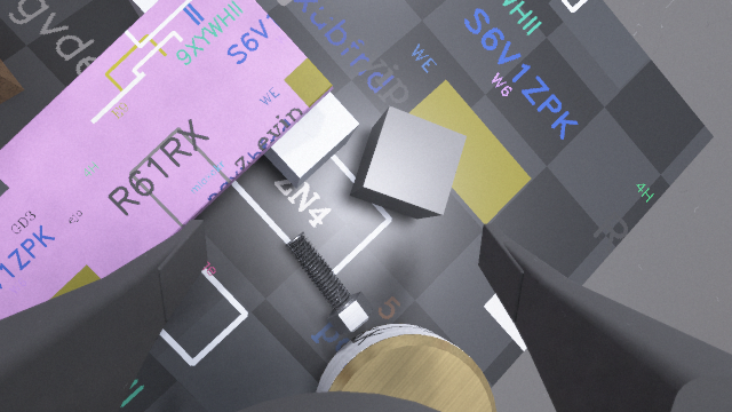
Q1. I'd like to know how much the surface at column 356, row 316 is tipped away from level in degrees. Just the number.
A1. 1

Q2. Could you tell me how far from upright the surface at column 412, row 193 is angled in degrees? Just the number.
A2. 90

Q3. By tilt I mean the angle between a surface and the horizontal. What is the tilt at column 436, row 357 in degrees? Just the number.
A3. 0

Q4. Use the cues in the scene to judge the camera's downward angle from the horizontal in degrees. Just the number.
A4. 78

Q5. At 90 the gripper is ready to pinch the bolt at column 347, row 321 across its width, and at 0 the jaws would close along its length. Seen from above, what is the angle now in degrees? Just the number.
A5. 52

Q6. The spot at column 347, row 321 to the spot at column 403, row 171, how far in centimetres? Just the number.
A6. 7.6

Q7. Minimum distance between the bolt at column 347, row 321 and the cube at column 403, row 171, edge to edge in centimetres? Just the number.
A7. 3.1

